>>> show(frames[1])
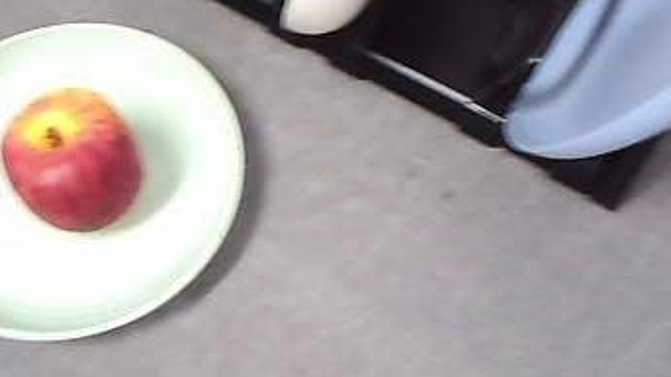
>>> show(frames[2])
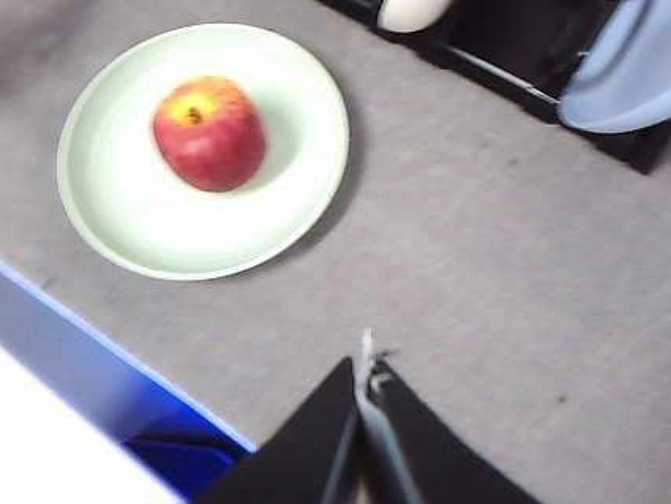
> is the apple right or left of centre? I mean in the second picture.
left
